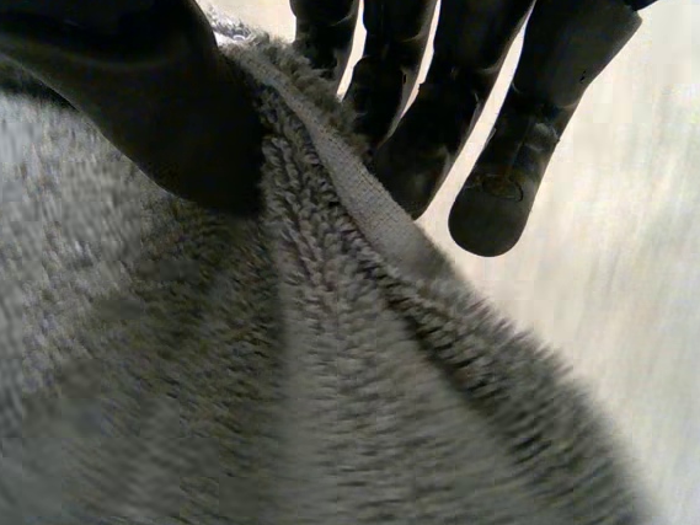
| the spot at (677, 236) z distance from camera (cm) | 48.9 |
| nearest to cam (the spot at (587, 173)|the spot at (682, 520)) | spot at (682, 520) |
| the spot at (656, 59) depth from viewpoint (cm) | 53.0 |
| camera depth of the spot at (555, 239) (cm) | 53.2 |
